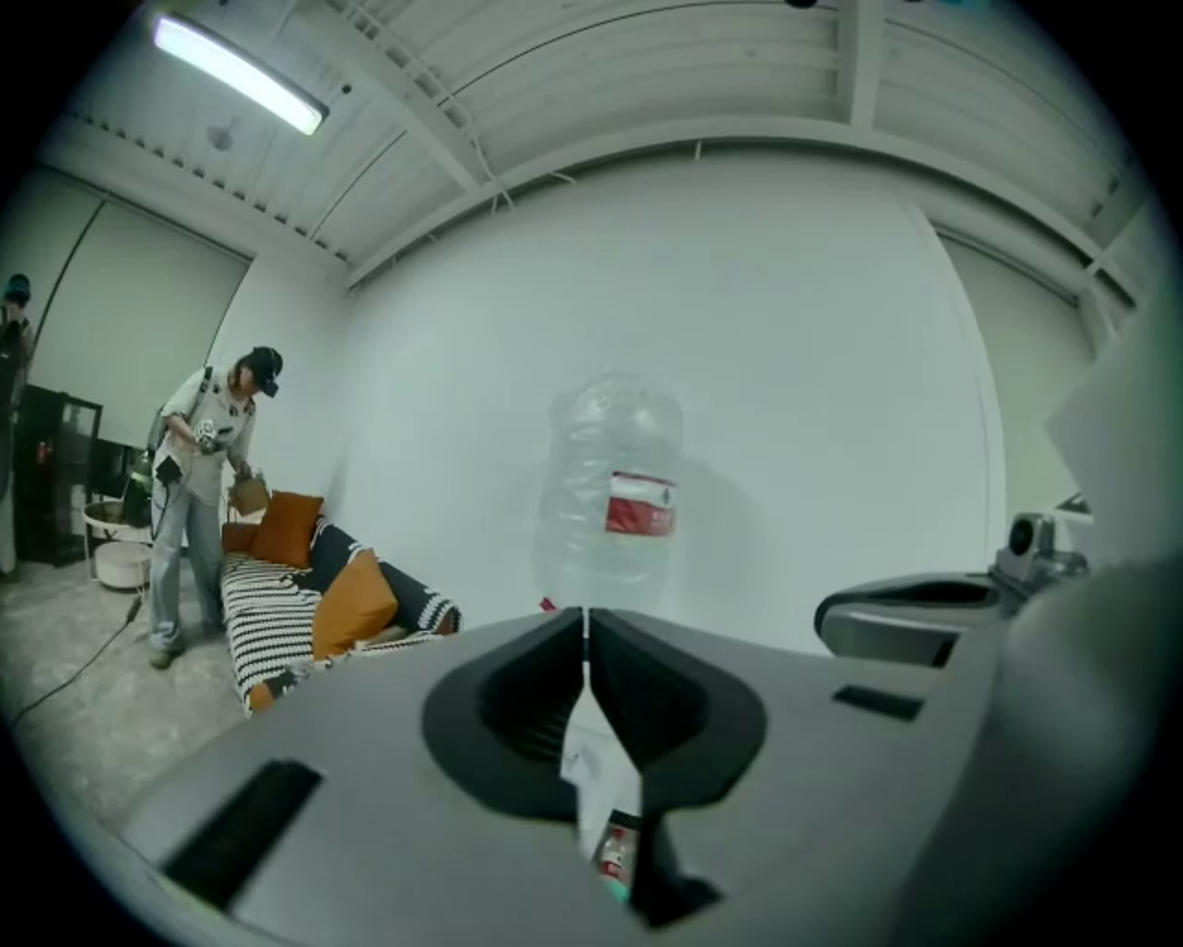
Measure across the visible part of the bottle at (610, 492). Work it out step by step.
Physical size ~ 23.8 cm
Endpoints: (545, 484), (675, 501)
Apparent size = sqrt((675 - 545)**2 + (501 - 484)**2) = 131 px
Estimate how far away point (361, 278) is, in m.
1.808
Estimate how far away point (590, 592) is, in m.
0.446
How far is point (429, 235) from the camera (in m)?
1.500
